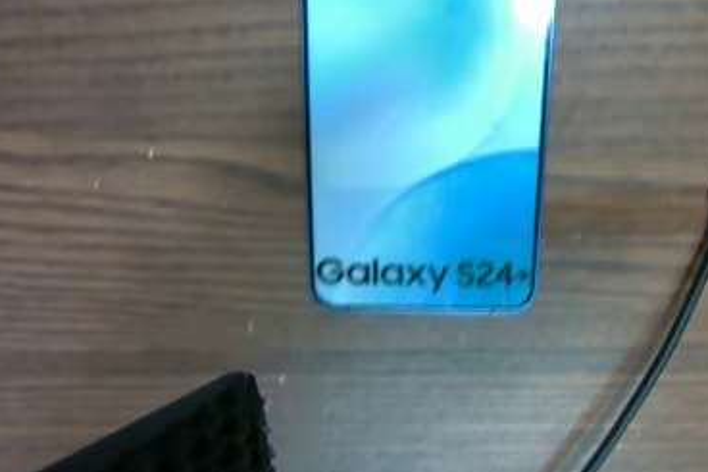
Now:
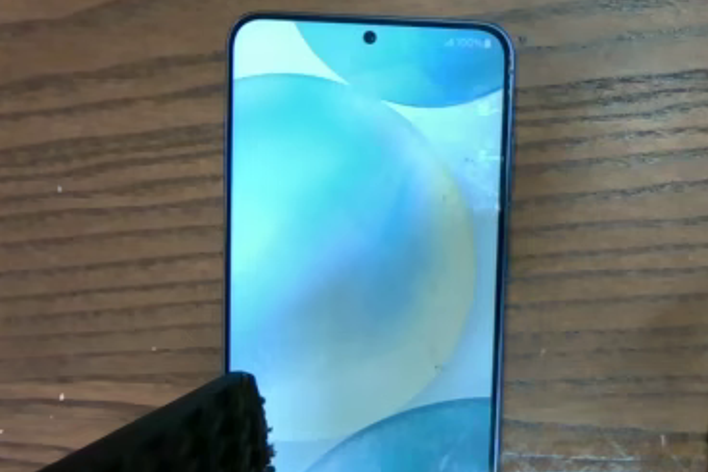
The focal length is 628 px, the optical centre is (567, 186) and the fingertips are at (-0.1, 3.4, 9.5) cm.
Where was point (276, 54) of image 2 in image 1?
out of view
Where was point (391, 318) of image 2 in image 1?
[453, 81]
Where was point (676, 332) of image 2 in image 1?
[688, 101]
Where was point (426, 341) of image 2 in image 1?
[479, 102]
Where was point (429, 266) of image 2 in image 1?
[483, 37]
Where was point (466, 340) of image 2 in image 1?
[519, 99]
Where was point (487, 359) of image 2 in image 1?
[536, 117]
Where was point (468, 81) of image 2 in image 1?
out of view
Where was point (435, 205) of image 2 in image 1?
out of view
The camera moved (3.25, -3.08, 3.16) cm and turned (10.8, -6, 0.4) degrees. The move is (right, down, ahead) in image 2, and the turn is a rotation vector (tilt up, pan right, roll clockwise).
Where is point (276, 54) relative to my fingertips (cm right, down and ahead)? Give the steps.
Match in image 1: out of view, so can't triangulate
Depth: about 16.2 cm
Right of the camera = (x - centre x) * depth / focal length = (276 - 567) * 16.2 / 628 = -7.5 cm
Down from the camera = (y - centre y) * depth / focal length = (54 - 186) * 16.2 / 628 = -3.4 cm
Offset = (right, down, depth) - fingertips = (-7.5, -3.4, 16.2) - (-0.1, 3.4, 9.5) = (-7.4, -6.8, 6.7) cm
Would closing now pinch that exact spot? no
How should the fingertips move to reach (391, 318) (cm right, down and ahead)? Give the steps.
Match in image 1: (453, 81)
Lens distortion: small
Without the rotation = (453, 81) rotated by (-10.8, 6, -0.4) degrees = (521, 202)
Parallax in x = 521 - 391 = 130 px
Pixels from centre = 521 - 567 = -46 px
Depth = (focal length * move right - pixels from centre * move ahead) / parallax = (628 * 3.25 - (-46) * 3.16) / 130 = (2041 - (-145.36)) / 130 = 2186.36 / 130 = 16.8 cm
Right of the camera = (x - centre x) * depth / focal length = (391 - 567) * 16.8 / 628 = -4.7 cm
Down from the camera = (y - centre y) * depth / focal length = (318 - 186) * 16.8 / 628 = 3.5 cm
Offset = (right, down, depth) - fingertips = (-4.7, 3.5, 16.8) - (-0.1, 3.4, 9.5) = (-4.6, 0.1, 7.3) cm
Would closing now pinch that exact spot? no
